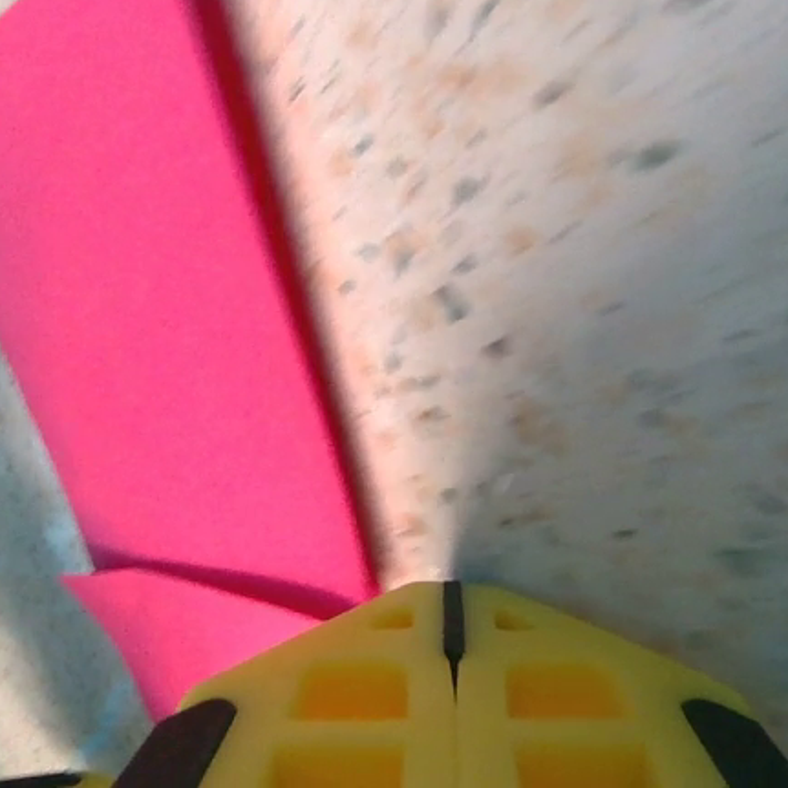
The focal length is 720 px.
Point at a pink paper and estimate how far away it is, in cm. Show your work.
Location: (75, 139)
Endpoints: (20, 3), (278, 600)
Apparent size = √((278 - 20)² + (600 - 3)²) = 650 px
Physical size ≈ 10.4 cm
Distance from the camera = focal length · physical size / apparent size = 720 · 10.4 / 650 = 11.5 cm
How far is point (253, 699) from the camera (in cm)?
6.2
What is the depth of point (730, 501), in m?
0.068
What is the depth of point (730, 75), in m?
0.057
